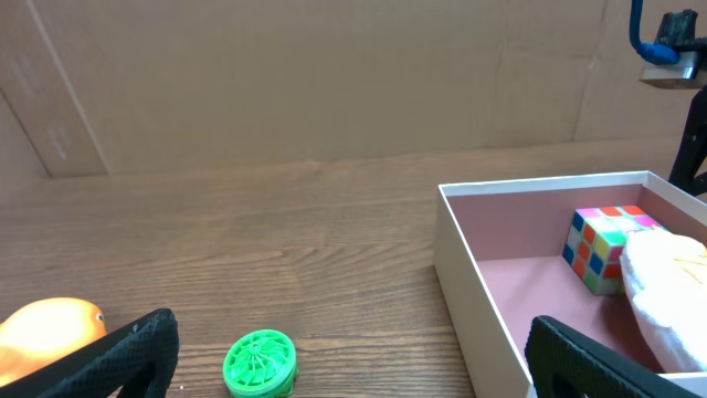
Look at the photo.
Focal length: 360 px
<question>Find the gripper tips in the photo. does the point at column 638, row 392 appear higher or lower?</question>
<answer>The point at column 638, row 392 is lower in the photo.</answer>
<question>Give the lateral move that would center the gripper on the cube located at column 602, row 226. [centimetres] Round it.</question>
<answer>Looks like 21cm right.</answer>
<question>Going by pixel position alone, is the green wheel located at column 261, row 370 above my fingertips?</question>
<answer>No.</answer>
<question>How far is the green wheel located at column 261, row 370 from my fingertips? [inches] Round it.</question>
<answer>7in, roughly.</answer>
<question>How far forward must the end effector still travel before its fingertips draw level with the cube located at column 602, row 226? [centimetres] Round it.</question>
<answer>Roughly 19cm ahead of the tips.</answer>
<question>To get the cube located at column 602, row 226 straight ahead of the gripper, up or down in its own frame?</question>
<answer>Go down.</answer>
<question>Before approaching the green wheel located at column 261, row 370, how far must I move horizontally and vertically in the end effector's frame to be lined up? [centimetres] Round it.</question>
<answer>Shift 6cm left and 14cm down.</answer>
